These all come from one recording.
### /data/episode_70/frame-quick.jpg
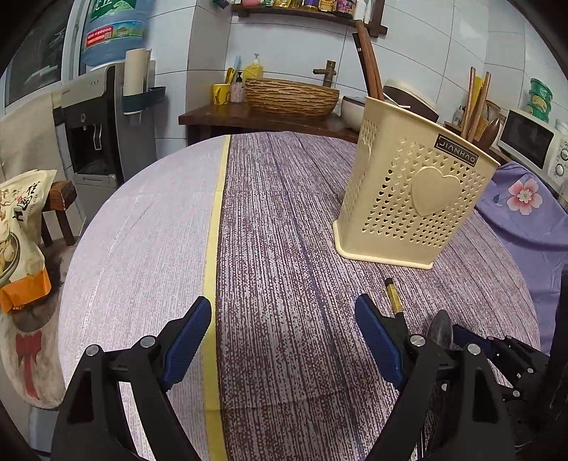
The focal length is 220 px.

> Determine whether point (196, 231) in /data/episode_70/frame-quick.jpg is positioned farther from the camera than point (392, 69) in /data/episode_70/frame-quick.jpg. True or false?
false
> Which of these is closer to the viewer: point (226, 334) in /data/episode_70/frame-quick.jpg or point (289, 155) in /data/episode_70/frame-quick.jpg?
point (226, 334) in /data/episode_70/frame-quick.jpg
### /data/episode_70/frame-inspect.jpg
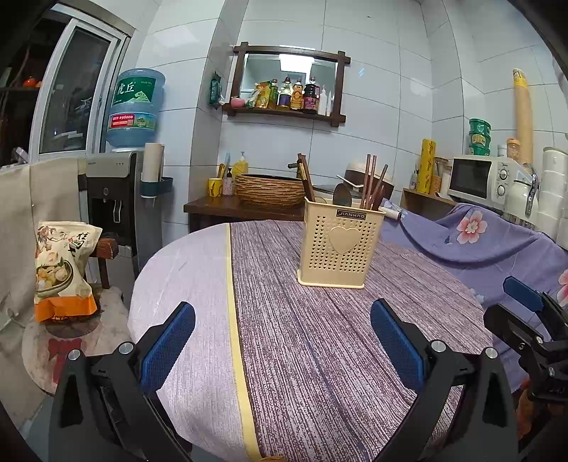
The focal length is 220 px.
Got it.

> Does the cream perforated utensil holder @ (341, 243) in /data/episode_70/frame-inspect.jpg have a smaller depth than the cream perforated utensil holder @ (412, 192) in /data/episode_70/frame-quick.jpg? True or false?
false
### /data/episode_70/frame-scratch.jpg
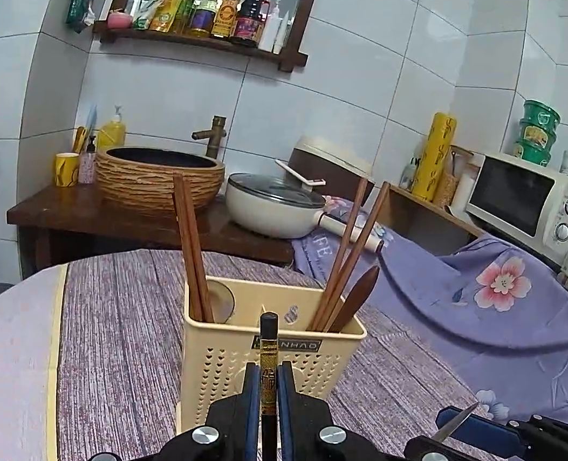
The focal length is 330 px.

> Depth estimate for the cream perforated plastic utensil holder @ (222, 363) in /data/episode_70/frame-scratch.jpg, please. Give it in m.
0.225
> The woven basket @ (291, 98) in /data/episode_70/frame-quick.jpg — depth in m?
0.628
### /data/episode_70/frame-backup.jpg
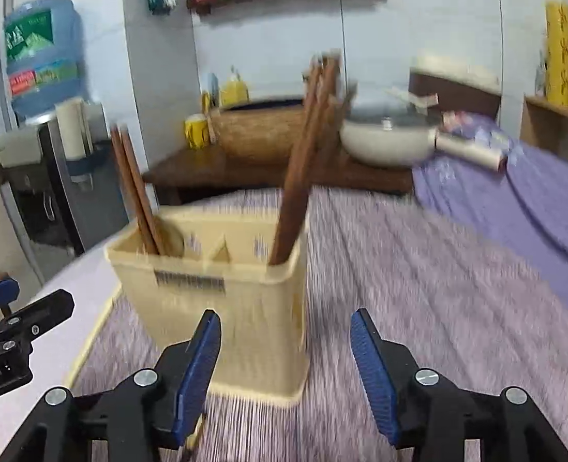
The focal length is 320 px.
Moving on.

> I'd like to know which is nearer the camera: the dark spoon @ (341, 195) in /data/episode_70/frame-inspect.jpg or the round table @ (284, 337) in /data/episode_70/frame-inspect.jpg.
round table
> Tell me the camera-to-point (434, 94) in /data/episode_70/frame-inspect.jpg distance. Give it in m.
1.067
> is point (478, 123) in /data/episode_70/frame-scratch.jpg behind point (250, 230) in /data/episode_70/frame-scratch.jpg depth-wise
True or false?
true
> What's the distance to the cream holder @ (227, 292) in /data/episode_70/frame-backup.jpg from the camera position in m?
0.190
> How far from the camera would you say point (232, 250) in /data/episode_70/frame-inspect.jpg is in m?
0.512
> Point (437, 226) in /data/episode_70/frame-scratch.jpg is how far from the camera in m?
1.225
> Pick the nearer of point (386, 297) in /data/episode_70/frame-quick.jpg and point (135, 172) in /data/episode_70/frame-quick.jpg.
point (386, 297) in /data/episode_70/frame-quick.jpg
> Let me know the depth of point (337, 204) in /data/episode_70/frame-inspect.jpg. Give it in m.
0.402
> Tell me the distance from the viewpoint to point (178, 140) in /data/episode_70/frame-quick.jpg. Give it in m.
0.784
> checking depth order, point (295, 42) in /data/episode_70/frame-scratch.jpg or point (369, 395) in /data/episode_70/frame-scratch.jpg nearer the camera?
point (369, 395) in /data/episode_70/frame-scratch.jpg
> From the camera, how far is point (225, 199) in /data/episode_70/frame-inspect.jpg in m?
1.146
